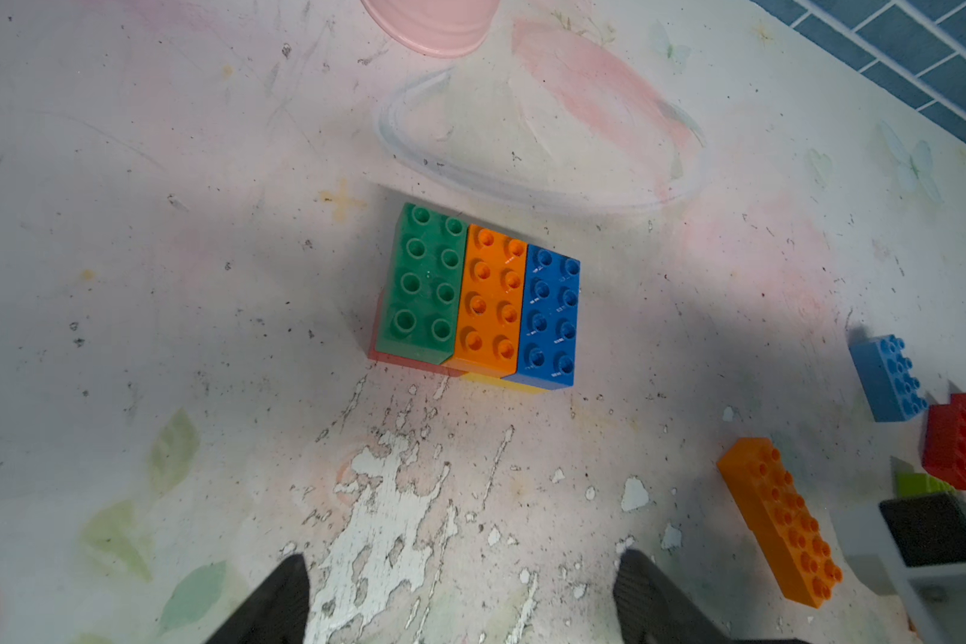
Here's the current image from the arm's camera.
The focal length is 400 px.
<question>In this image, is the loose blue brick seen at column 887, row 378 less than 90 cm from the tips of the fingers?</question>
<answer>yep</answer>
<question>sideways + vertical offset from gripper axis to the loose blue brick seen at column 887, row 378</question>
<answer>right 34.6 cm and down 9.3 cm</answer>
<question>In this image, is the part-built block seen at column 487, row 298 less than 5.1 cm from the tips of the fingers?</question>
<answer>nope</answer>
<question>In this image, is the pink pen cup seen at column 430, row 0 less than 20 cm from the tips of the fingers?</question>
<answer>nope</answer>
